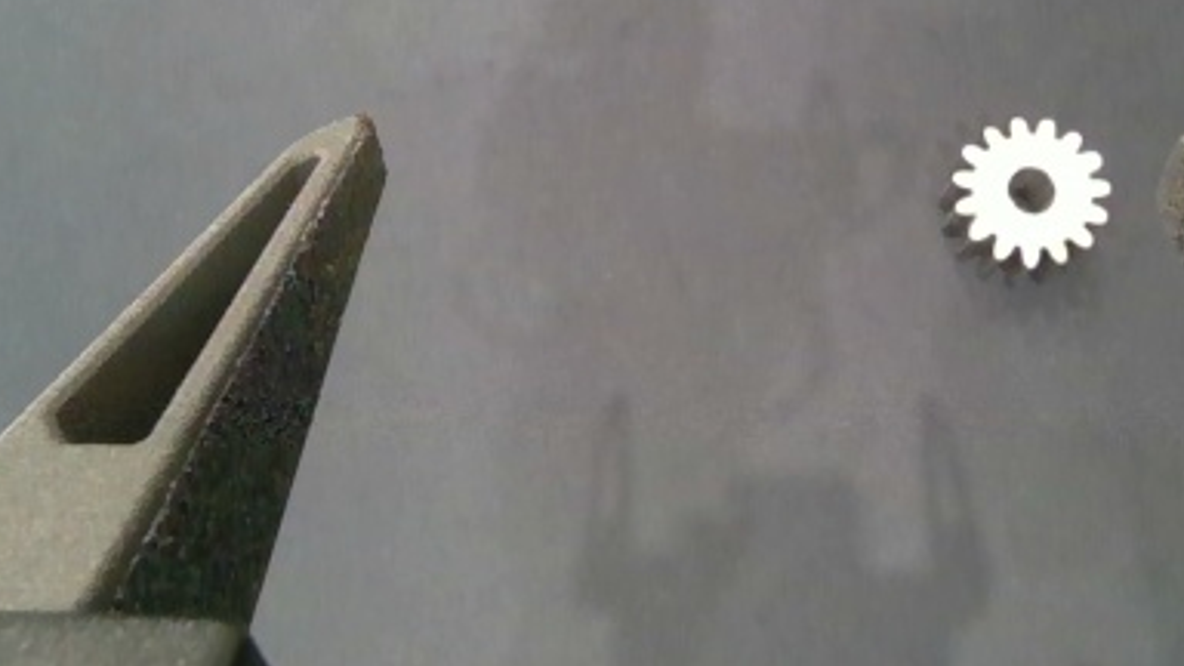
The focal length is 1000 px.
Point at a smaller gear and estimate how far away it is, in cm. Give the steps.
Location: (1031, 211)
Endpoints: (956, 187), (1100, 201)
Size in the image = √((1100 - 956)² + (201 - 187)²) = 145 px
Real size ≈ 4.7 cm
Distance from the camera = focal length × real size / size in the image = 1000 × 4.7 / 145 = 32.4 cm
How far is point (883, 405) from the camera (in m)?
0.340
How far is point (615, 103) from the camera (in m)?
0.371
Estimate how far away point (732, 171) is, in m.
0.362
